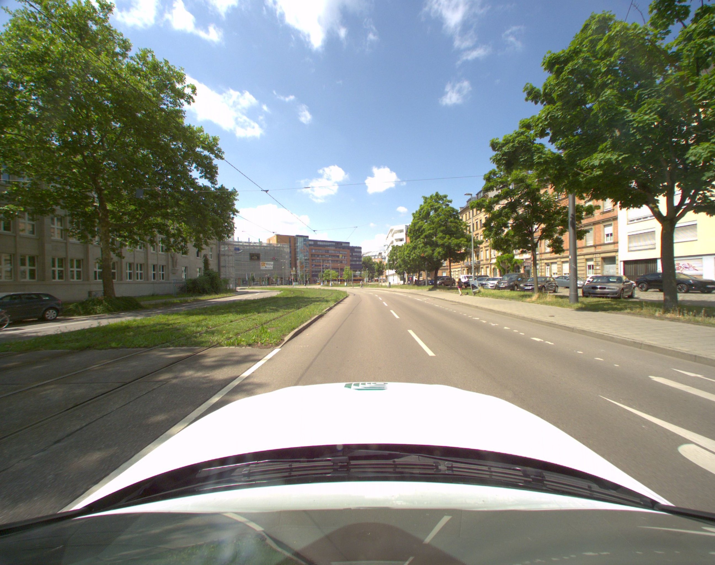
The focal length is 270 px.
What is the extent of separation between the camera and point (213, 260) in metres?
45.1

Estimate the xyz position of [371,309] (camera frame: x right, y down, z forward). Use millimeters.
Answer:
(493, 1501, 14062)

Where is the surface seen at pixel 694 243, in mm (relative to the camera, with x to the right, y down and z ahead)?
(26639, -2952, 21446)

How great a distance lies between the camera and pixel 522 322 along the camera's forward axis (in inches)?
386

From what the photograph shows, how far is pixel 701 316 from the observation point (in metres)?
7.77

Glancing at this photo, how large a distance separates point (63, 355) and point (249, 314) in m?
6.36

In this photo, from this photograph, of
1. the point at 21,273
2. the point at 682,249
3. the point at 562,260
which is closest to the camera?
the point at 21,273

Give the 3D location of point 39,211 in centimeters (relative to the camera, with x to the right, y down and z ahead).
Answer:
(-2259, -482, 1873)

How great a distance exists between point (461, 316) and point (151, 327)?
1147 centimetres

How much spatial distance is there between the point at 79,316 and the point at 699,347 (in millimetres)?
23829

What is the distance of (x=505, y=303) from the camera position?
15.0m

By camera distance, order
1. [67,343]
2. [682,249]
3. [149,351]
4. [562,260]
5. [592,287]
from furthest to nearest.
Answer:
[562,260], [682,249], [592,287], [67,343], [149,351]

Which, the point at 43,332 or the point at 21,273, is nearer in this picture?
the point at 43,332

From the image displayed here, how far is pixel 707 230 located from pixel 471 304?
69.3 ft

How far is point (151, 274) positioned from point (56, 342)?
31030mm

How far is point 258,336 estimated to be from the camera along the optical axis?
22.4ft

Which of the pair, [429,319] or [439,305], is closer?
[429,319]

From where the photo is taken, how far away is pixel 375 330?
8228 millimetres

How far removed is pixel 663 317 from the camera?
836cm

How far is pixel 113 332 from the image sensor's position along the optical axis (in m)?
8.29

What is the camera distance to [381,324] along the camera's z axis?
30.6 feet

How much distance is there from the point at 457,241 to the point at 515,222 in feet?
39.5

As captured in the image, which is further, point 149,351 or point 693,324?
point 693,324
